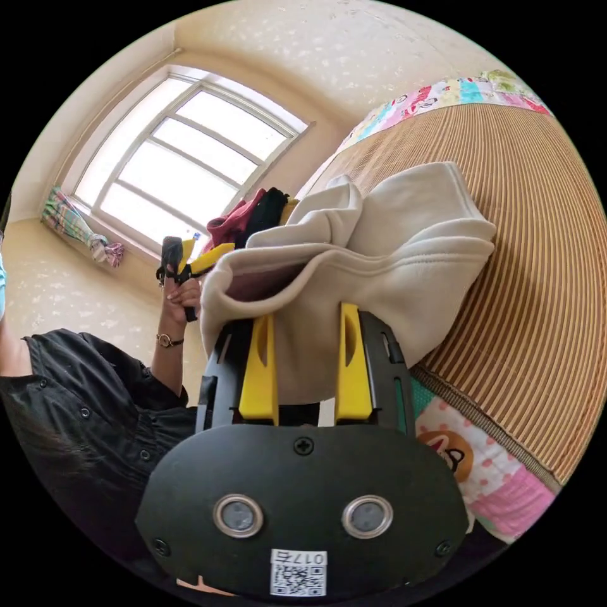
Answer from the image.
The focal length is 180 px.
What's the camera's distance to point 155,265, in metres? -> 1.413
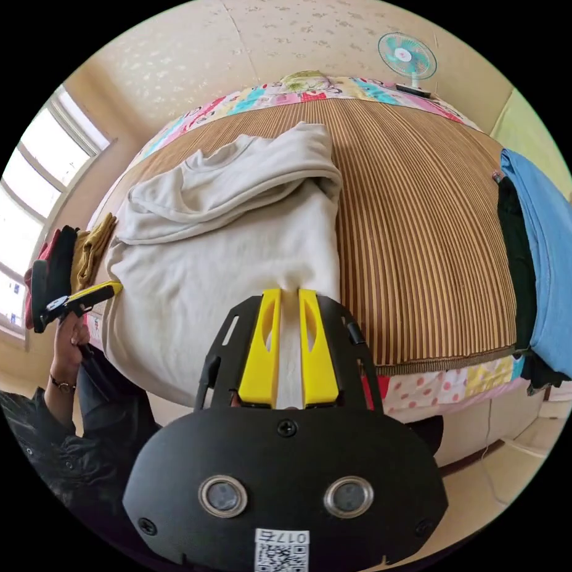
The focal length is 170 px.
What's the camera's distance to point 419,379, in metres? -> 0.154
